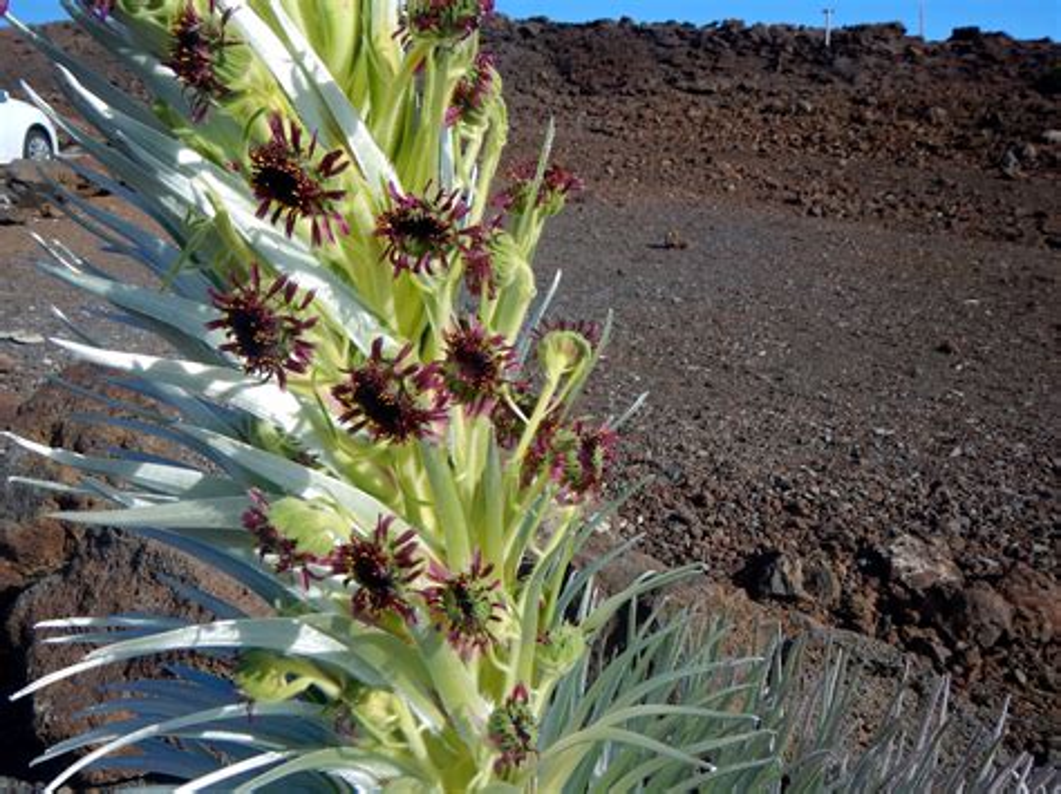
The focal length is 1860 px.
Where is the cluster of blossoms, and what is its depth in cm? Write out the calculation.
Pixel: (392, 580)
Endpoints: (242, 522), (500, 618)
Apparent span = sqrt((500 - 242)^2 + (618 - 522)^2) = 275 px
Actual span ≈ 10.2 cm
Depth = focal length * actual span / apparent span = 1860 * 10.2 / 275 = 69.0 cm
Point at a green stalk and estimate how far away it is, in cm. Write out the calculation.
Pixel: (446, 506)
Endpoints: (428, 441), (464, 569)
Apparent span = sqrt((464 - 428)^2 + (569 - 441)^2) = 133 px
Actual span ≈ 5.2 cm
Depth = focal length * actual span / apparent span = 1860 * 5.2 / 133 = 72.7 cm
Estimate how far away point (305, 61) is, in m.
0.695
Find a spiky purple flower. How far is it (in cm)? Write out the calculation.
Pixel: (298, 182)
Endpoints: (269, 117), (332, 240)
Apparent span = sqrt((332 - 269)^2 + (240 - 117)^2) = 138 px
Actual span ≈ 5.0 cm
Depth = focal length * actual span / apparent span = 1860 * 5.0 / 138 = 67.4 cm
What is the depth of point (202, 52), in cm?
66.7
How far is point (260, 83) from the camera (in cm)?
69.8
